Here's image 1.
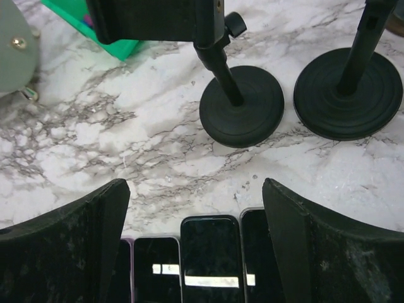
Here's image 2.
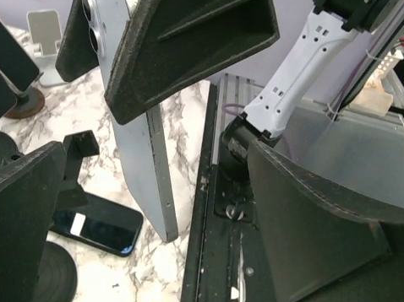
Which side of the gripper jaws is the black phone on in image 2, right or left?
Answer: Left
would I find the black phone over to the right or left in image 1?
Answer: Right
